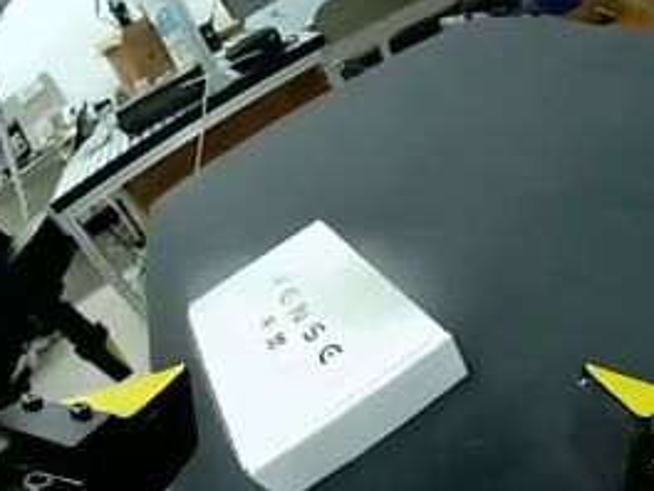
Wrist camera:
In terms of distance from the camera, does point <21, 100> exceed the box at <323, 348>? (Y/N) Y
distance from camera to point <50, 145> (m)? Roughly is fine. 2.70 meters
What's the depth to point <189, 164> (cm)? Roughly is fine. 163 centimeters
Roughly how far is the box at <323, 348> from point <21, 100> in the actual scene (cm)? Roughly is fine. 340 centimeters
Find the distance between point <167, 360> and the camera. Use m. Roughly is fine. 0.45 meters
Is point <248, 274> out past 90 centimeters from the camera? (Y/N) N
